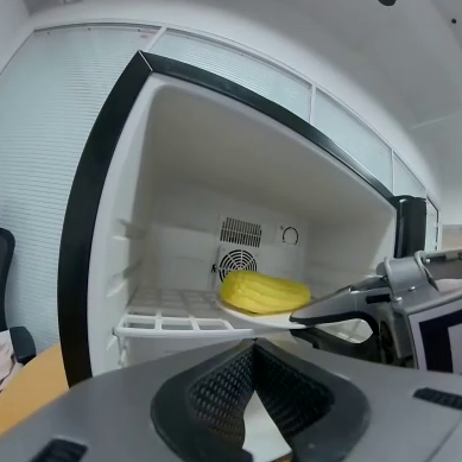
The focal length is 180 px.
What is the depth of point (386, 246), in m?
0.258
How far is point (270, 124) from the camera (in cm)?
13.1
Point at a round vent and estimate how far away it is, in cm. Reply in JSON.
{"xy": [234, 260], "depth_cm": 33.7}
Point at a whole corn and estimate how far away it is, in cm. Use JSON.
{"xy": [255, 292], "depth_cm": 19.7}
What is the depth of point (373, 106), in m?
1.315
